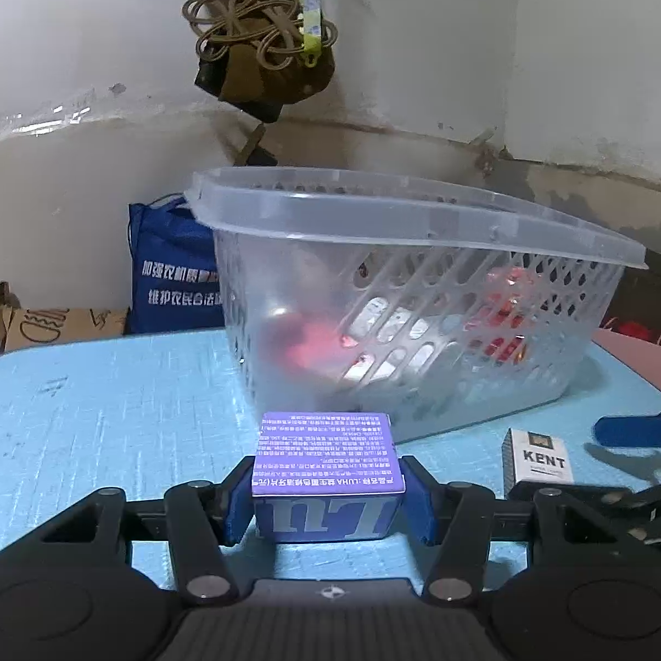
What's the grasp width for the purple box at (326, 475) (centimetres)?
Approx. 5.1 cm
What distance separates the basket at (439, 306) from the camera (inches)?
Approx. 6.9 in
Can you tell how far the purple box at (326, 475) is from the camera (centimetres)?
Approx. 13.6 cm
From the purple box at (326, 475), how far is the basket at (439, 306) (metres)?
Approx. 0.089 m
